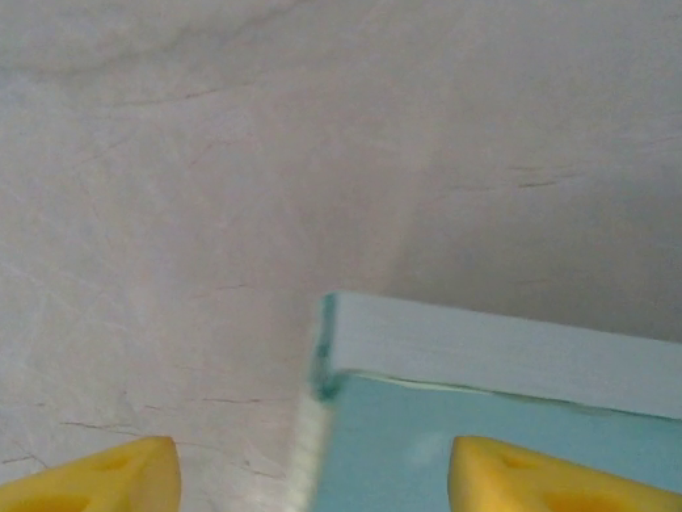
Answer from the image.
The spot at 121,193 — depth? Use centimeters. 14.8 centimeters.
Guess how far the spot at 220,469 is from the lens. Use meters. 0.153 meters.
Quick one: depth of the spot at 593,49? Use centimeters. 14.4 centimeters.
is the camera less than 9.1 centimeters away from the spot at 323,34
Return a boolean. False
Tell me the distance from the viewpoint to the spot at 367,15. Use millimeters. 144 millimeters.
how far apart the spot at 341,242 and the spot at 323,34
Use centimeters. 5.8 centimeters.
